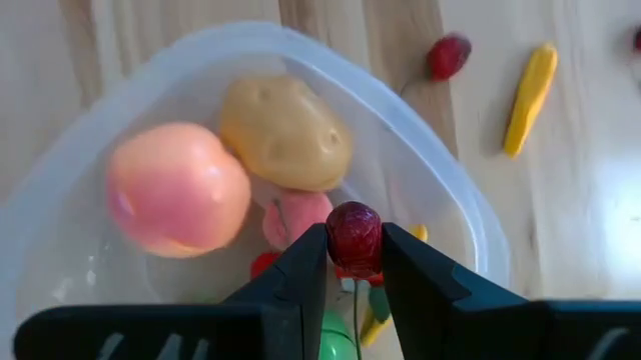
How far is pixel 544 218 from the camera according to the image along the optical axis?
18.6 centimetres

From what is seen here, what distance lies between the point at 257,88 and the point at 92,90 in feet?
0.285

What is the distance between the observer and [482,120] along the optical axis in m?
0.179

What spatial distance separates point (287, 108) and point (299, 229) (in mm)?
47

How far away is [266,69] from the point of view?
0.161 meters

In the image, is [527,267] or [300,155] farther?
[527,267]

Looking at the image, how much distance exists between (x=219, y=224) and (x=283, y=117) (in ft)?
0.148

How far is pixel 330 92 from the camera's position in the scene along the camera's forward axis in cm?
16.6

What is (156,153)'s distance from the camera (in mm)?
112

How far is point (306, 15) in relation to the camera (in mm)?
164

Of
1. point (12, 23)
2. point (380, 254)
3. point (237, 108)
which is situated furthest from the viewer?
point (12, 23)

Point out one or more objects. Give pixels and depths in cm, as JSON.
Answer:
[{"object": "tan potato", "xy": [285, 132], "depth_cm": 12.2}]

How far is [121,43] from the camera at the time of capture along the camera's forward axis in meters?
0.151

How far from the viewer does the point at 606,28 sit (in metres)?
0.190

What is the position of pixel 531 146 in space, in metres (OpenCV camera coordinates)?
(0.116, -0.020, 0.184)

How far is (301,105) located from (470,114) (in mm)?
104

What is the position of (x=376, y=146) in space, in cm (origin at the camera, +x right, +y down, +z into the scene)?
(2.6, -1.9, 17.0)

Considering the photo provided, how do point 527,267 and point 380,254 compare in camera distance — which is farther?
point 527,267
